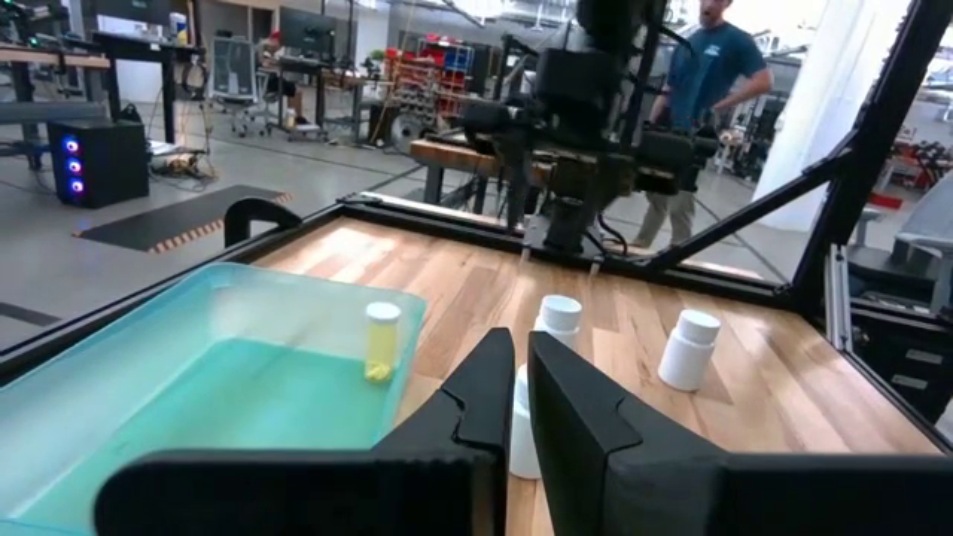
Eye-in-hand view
Q1. How far is the small yellowish bottle at 381,311 beyond where the jaws currently end, along the gripper axis? (in mm)
A1. 252mm

Q2. Report fingertip-to-white bottle at 690,349 range. (in mm)
A2. 396mm

Q3. From the wrist camera view, is the small yellowish bottle at 381,311 on the gripper's left side? Reply YES or NO.
A3. YES

